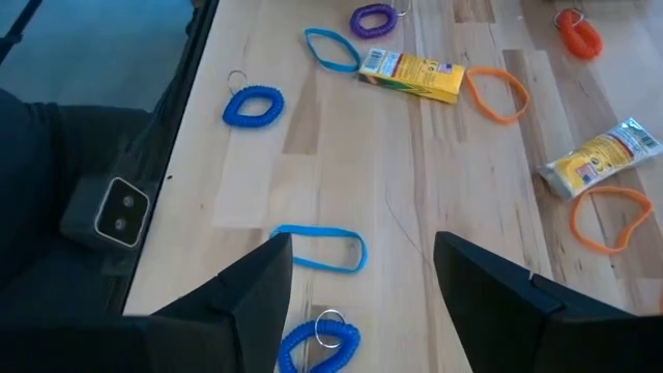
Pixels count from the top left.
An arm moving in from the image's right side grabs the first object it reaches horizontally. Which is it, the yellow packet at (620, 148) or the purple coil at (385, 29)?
the yellow packet
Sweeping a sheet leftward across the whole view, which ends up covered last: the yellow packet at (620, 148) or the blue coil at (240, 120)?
the blue coil
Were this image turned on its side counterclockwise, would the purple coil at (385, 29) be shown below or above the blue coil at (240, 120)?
above
